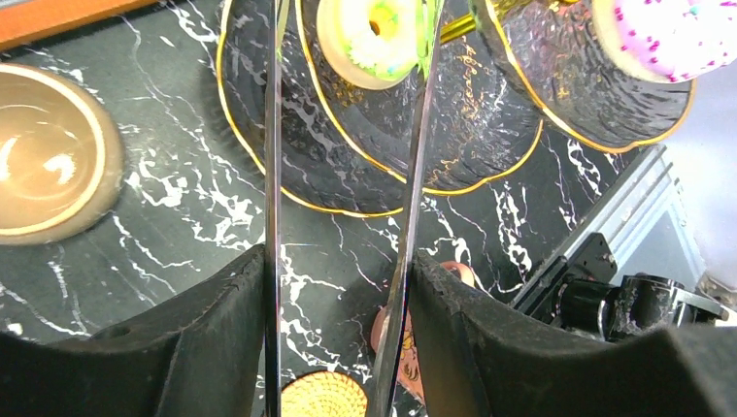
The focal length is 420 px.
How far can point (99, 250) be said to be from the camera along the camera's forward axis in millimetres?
288

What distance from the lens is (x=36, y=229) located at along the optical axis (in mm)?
202

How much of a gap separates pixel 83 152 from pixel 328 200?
0.623 feet

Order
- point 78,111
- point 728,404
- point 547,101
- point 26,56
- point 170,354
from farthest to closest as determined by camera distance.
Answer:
point 26,56, point 78,111, point 547,101, point 170,354, point 728,404

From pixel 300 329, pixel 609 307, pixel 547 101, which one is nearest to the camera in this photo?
pixel 547 101

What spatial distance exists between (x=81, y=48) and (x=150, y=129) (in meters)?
0.07

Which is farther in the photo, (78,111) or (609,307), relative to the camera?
(609,307)

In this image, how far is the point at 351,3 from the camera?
0.735 feet

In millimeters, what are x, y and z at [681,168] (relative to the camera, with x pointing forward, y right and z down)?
(629, 452, -59)

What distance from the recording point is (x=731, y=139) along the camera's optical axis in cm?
55.4

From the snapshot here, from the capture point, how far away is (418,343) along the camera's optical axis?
12.4 cm

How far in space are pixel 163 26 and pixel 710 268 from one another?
84.8 centimetres

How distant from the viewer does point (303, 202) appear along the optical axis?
1.144ft

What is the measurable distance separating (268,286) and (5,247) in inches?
9.57

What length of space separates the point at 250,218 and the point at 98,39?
0.556 ft

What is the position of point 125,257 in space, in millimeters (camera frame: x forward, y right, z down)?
(297, -178, 36)

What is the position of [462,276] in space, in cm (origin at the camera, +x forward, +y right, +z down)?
(35.1, 7.7, 5.6)

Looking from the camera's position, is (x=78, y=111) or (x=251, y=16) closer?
(x=78, y=111)

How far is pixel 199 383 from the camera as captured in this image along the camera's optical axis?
0.244ft

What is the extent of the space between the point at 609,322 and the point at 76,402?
0.52 metres

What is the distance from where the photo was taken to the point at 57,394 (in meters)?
0.04

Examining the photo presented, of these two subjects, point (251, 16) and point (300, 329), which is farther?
point (300, 329)

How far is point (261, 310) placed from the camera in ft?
0.42
